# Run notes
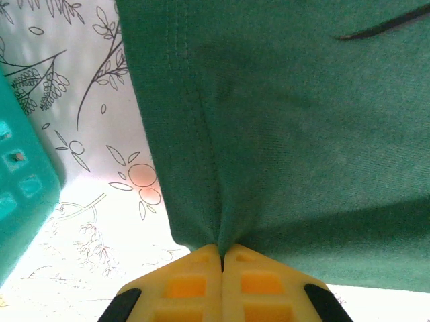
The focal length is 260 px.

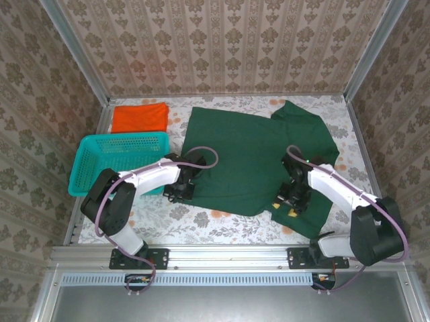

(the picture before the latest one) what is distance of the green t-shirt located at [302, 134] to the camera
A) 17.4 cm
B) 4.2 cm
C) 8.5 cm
C) 8.5 cm

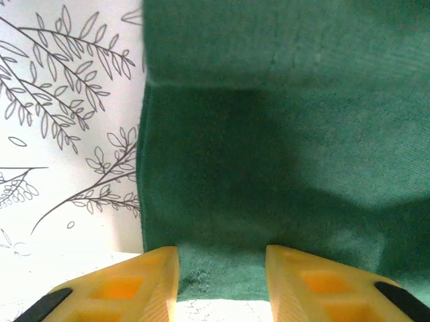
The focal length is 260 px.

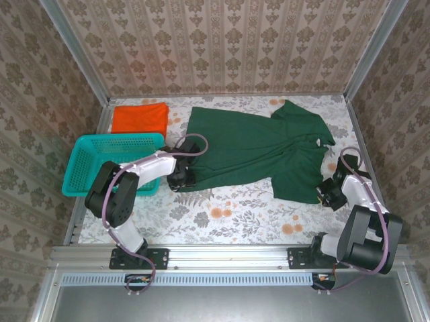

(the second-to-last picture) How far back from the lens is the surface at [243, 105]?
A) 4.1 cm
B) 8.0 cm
B) 8.0 cm

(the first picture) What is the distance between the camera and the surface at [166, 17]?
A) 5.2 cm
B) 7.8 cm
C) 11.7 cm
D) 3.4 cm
B) 7.8 cm

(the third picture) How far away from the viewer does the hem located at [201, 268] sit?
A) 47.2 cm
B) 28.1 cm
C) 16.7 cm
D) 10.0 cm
D) 10.0 cm

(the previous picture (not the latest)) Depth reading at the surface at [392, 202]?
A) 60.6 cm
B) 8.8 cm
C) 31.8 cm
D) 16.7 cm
B) 8.8 cm

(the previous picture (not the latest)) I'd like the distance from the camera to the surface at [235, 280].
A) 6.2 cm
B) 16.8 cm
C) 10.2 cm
C) 10.2 cm

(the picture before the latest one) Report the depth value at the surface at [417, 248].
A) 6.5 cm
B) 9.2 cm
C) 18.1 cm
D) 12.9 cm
B) 9.2 cm

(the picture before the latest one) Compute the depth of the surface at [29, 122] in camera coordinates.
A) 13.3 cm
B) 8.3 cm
B) 8.3 cm

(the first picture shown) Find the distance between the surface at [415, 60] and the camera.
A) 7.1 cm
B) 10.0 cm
A) 7.1 cm

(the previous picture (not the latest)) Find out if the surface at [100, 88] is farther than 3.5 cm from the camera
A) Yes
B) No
A) Yes

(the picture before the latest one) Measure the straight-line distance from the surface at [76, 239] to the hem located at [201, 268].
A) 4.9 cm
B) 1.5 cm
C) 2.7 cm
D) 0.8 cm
A) 4.9 cm

